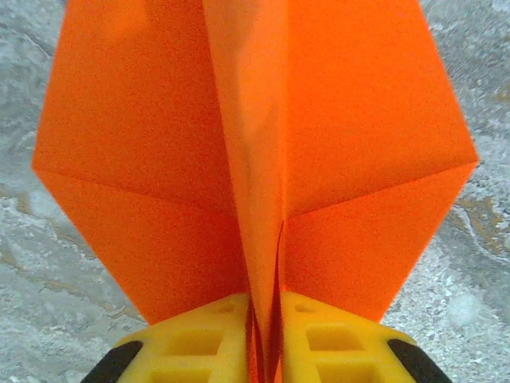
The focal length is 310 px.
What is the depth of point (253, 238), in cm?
7.0
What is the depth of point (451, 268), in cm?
10.8
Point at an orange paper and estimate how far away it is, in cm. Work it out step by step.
Pixel: (314, 131)
Opposite edges: (49, 190), (458, 190)
Span in the image = 458 - 49 = 409 px
Real span ≈ 12.2 cm
Depth = focal length * real span / span in the image = 310 * 12.2 / 409 = 9.2 cm
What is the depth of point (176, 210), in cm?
8.9
